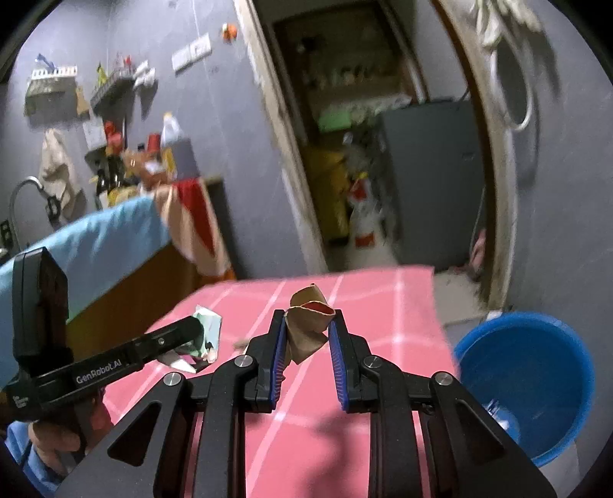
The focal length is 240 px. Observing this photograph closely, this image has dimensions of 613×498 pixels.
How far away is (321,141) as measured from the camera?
1.72 meters

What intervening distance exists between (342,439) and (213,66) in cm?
94.3

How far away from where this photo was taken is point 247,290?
44.4 cm

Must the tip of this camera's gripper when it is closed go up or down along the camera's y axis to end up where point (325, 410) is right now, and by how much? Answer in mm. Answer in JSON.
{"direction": "down", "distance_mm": 109}

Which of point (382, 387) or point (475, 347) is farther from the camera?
point (475, 347)

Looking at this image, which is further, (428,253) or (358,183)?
(358,183)

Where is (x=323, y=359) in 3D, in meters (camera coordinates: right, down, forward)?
(0.022, 0.121, 0.253)

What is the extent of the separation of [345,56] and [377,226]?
1.46m

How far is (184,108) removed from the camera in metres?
0.64

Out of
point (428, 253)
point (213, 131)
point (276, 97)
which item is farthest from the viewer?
point (428, 253)

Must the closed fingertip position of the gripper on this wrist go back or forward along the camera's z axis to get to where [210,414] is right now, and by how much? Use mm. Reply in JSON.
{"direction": "back", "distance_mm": 78}

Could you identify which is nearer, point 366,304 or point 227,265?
point 366,304

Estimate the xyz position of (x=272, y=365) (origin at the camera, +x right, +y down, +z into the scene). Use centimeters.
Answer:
(-1.1, 3.9, 7.7)

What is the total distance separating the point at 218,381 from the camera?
0.214 ft

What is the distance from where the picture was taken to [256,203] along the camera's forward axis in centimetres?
74.8

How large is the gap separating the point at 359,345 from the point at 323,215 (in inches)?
64.20

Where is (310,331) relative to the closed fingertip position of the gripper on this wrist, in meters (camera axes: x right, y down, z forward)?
(0.002, 0.002, -0.016)

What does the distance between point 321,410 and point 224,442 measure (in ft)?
0.58

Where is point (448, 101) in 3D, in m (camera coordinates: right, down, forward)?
(0.654, -0.698, 0.747)

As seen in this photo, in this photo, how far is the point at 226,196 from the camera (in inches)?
29.60

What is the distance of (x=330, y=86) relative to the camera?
154.7 centimetres

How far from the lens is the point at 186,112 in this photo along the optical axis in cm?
64.0

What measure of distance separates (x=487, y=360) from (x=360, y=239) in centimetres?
137.3

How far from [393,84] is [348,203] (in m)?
1.11

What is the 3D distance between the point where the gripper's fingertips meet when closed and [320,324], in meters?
0.02

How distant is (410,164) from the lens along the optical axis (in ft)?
2.97

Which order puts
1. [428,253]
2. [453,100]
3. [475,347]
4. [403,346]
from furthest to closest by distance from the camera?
1. [428,253]
2. [453,100]
3. [475,347]
4. [403,346]
